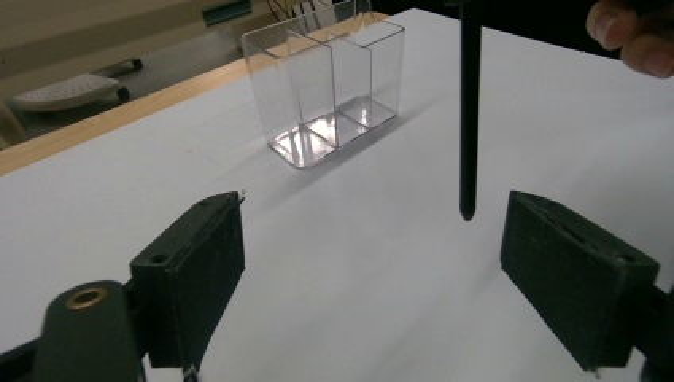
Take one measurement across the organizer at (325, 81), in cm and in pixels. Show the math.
Actual size ≈ 13.2 cm
Opposite edges: (256, 103), (400, 64)
Size in pixels = √((400 − 256)² + (103 − 64)²) = 149 px
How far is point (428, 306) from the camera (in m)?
0.205
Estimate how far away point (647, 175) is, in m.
0.270
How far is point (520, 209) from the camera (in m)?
0.085
